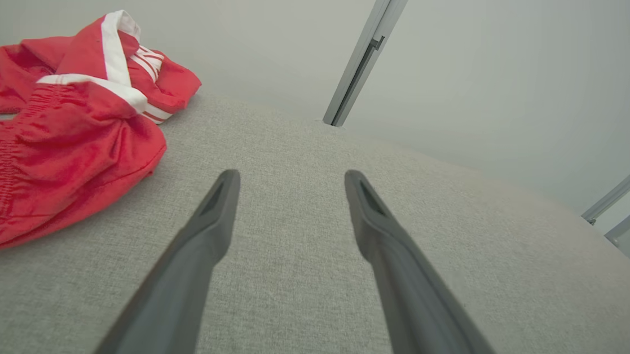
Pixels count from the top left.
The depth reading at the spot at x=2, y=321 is 0.137 m.
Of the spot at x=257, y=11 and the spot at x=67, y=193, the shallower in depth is the spot at x=67, y=193.
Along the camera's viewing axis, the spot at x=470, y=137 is 0.838 m out.
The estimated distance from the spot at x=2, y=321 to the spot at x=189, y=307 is 0.168 m.
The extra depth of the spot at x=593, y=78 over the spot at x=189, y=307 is 0.672 m.
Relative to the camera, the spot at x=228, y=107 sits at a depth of 0.392 m.
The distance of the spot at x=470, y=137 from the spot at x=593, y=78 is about 0.346 m.
